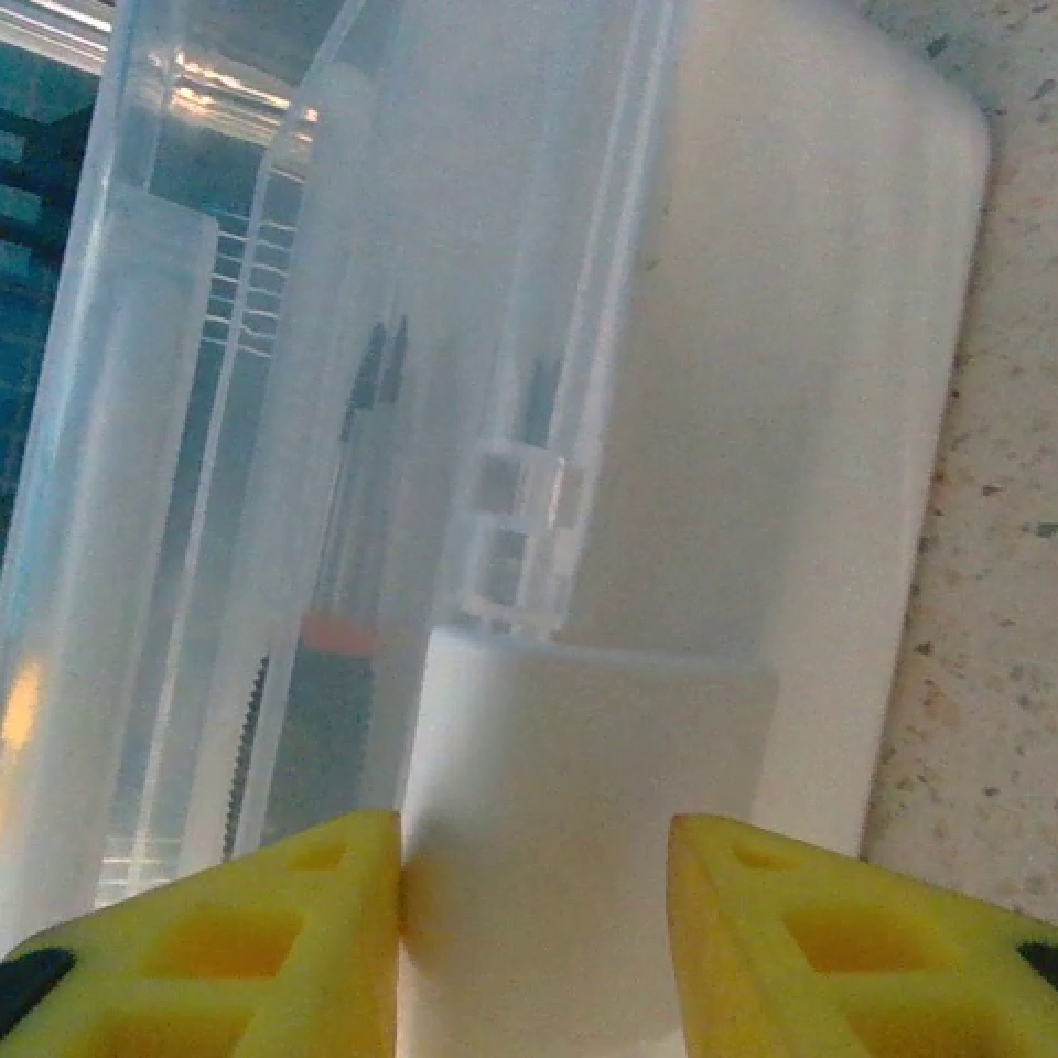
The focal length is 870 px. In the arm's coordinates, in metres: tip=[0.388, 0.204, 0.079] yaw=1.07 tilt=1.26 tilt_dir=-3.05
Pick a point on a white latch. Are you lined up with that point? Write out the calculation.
White latch: pixel (589, 750)
Where the gripper would land if lowered straight down: (540, 858)
Offset right in the picture ~ 0.003 m
Offset up in the picture ~ 0.011 m
Picture right, in the arm's axes = (cos(yaw), sin(yaw)) = (cos(1.07), sin(1.07)) = (0.480, 0.877)
Picture up, in the arm's axes = (-sin(yaw), cos(yaw)) = (-0.877, 0.480)
Move = offset right * picture right + offset up * picture up = 0.003 * (0.480, 0.877) + 0.011 * (-0.877, 0.480) = (-0.008, 0.008) m
Goal = tip + move = (0.388, 0.204) + (-0.008, 0.008) = (0.380, 0.212) m
Length of the move = sqrt((-0.008)**2 + 0.008**2) = 0.011 m
Lined up (within 0.02 m)? 0.011 < 0.02, so yes
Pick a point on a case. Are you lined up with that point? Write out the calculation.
Case: pixel (743, 329)
Where the gripper would land if lowered straight down: (540, 858)
Offset right in the picture ~ 0.023 m
Offset up in the picture ~ 0.062 m
Picture right, in the arm's axes = (cos(yaw), sin(yaw)) = (cos(1.07), sin(1.07)) = (0.480, 0.877)
Picture up, in the arm's axes = (-sin(yaw), cos(yaw)) = (-0.877, 0.480)
Move = offset right * picture right + offset up * picture up = 0.023 * (0.480, 0.877) + 0.062 * (-0.877, 0.480) = (-0.043, 0.050) m
Goal = tip + move = (0.388, 0.204) + (-0.043, 0.050) = (0.345, 0.254) m
Length of the move = sqrt((-0.043)**2 + 0.050**2) = 0.066 m
Lined up (within 0.02 m)? 0.066 >= 0.02, so no
